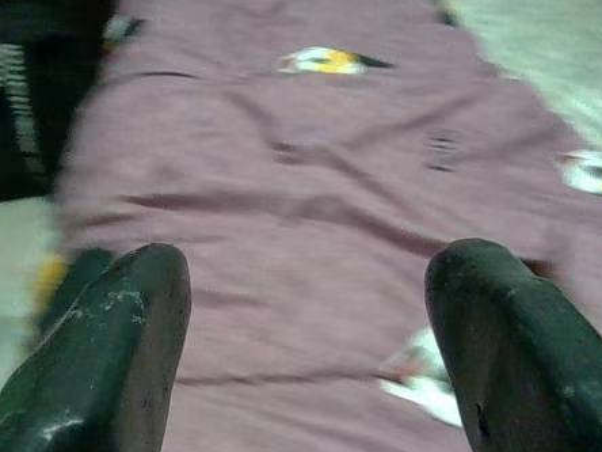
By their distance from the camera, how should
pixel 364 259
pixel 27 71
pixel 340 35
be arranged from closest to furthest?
pixel 364 259, pixel 340 35, pixel 27 71

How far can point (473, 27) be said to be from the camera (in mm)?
925

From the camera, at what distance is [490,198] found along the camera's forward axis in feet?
1.61

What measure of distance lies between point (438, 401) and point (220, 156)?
11.45 inches

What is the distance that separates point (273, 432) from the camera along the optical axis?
0.942ft

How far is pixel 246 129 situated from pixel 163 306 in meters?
0.48

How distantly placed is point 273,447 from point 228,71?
0.50 metres

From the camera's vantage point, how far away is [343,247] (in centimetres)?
41.3

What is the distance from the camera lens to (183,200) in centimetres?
44.3

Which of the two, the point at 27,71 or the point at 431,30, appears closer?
the point at 431,30

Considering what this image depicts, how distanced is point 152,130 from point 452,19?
0.53 m

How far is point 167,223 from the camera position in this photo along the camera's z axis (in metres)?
0.43

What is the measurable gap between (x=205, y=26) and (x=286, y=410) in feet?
2.00

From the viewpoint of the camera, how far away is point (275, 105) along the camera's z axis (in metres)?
0.58

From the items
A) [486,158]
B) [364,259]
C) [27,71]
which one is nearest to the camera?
[364,259]

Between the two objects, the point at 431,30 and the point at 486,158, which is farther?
the point at 431,30

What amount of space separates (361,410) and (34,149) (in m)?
0.93

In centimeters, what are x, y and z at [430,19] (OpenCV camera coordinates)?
(19.2, -30.7, 83.4)

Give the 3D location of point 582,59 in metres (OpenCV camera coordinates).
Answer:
(0.429, -0.255, 0.863)

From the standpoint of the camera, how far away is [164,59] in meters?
0.68

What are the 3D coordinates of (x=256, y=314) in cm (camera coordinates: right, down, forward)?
(-2.9, 5.8, 36.3)

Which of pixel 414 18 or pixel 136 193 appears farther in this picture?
pixel 414 18

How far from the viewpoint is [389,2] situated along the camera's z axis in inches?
34.53
